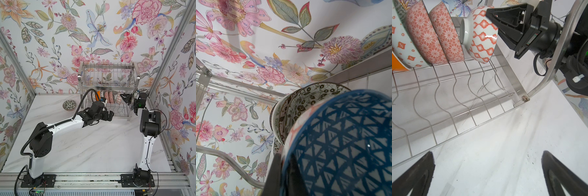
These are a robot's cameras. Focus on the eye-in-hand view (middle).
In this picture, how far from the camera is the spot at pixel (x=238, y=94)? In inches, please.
Roughly 35.0 inches.

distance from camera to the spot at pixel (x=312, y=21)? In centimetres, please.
Roughly 23.1 centimetres.

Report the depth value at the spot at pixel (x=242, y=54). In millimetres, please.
Roughly 400 millimetres.

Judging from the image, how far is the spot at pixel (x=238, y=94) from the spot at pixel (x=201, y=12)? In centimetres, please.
Roughly 68.9 centimetres.

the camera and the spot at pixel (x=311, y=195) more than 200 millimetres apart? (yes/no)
No.

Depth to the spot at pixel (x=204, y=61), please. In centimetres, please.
Roughly 51.0 centimetres.

